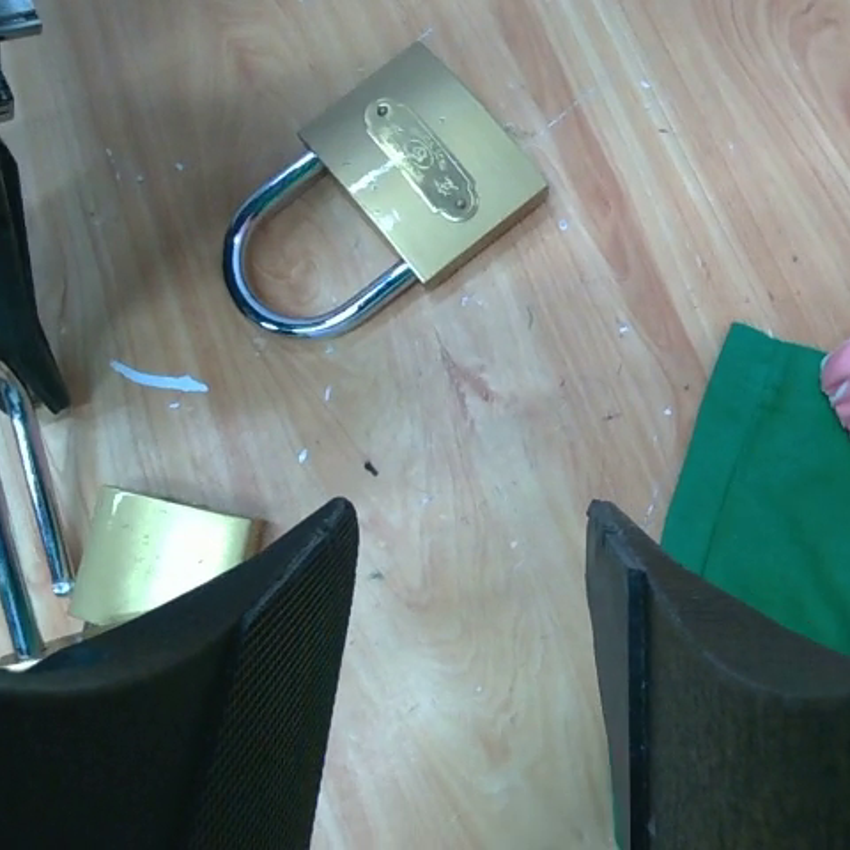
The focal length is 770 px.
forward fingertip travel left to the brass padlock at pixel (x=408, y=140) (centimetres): 13.7
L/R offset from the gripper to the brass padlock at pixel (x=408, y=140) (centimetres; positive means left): +2.4
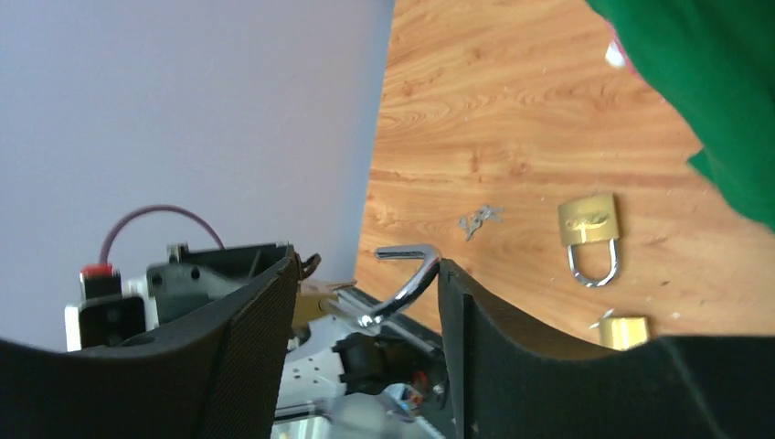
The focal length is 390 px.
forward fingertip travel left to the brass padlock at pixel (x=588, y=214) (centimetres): 20.7
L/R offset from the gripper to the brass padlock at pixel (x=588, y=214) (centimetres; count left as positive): -23.6
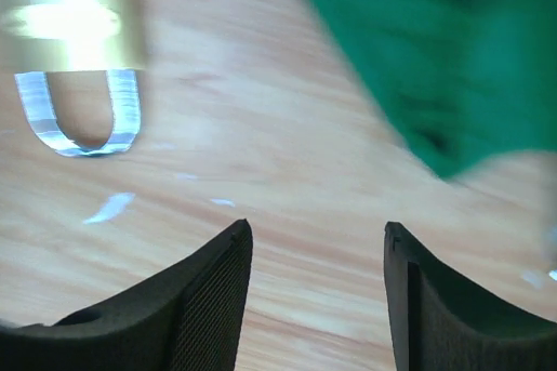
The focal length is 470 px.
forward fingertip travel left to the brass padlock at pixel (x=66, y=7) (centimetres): 13.1
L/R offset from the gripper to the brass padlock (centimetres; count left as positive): +13.1
